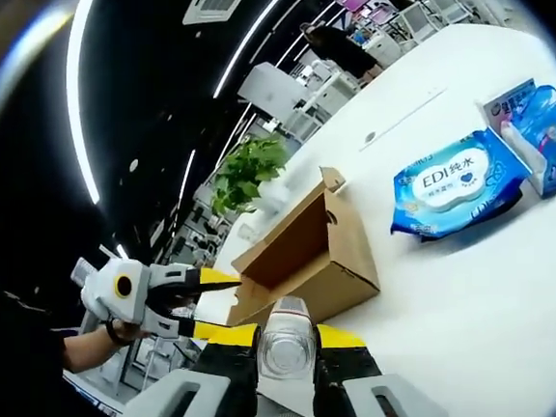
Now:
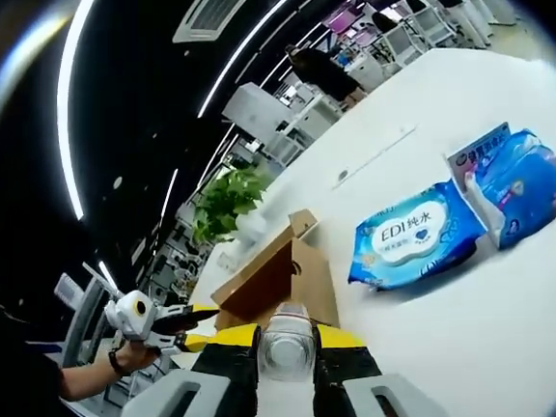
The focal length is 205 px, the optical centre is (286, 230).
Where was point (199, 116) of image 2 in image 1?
[214, 97]
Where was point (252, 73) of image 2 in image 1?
[267, 53]
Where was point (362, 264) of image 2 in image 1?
[405, 211]
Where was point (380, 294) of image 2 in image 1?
[425, 246]
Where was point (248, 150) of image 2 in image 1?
[266, 130]
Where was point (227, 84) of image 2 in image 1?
[241, 64]
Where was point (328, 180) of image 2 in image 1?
[354, 144]
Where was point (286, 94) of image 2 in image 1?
[302, 73]
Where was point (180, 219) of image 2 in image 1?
[199, 200]
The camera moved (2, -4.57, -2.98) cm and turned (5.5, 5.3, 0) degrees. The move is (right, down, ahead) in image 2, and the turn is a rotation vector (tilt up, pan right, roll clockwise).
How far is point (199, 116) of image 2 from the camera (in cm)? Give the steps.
In image 1: (214, 97)
Lens distortion: too large to triangulate
Depth by eye ≈ 372.4 cm
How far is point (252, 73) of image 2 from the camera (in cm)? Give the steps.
In image 1: (267, 53)
Lens distortion: too large to triangulate
Depth by eye ≈ 446.5 cm
